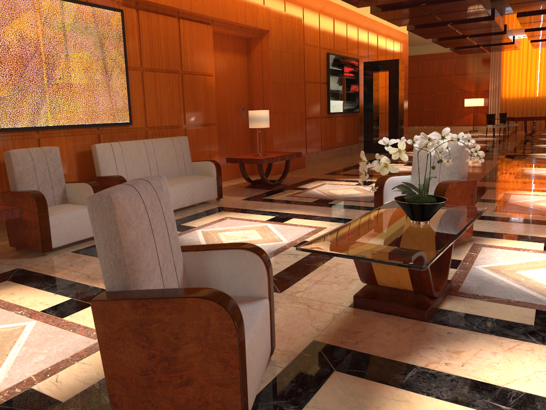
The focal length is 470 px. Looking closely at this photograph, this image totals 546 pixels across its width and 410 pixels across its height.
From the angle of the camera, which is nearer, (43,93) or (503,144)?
(43,93)

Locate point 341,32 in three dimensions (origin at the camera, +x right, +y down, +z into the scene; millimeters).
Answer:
(1739, -3885, 11994)

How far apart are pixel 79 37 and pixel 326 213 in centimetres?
356

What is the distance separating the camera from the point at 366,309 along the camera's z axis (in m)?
2.97

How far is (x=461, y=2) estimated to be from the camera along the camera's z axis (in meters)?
9.50

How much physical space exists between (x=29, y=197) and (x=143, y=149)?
196 cm

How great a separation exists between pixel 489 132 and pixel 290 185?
52.5ft

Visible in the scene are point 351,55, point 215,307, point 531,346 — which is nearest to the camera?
point 215,307

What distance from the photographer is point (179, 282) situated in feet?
7.21

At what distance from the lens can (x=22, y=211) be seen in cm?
436

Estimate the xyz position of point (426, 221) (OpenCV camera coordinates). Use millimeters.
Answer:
(994, 228, 3065)

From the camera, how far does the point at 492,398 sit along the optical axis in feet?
6.66

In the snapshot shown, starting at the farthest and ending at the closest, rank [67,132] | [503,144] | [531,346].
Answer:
1. [503,144]
2. [67,132]
3. [531,346]

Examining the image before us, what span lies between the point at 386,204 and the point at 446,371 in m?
1.67

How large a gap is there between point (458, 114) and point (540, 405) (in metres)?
22.6

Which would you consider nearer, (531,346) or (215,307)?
(215,307)

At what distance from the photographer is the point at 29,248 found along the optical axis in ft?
14.4

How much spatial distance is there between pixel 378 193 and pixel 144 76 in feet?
12.2

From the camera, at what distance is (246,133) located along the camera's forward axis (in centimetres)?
925

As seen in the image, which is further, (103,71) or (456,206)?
(103,71)

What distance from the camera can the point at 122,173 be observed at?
226 inches

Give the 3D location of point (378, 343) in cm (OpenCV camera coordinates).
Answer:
(57, 84, 254)

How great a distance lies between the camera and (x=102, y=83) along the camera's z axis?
580 cm
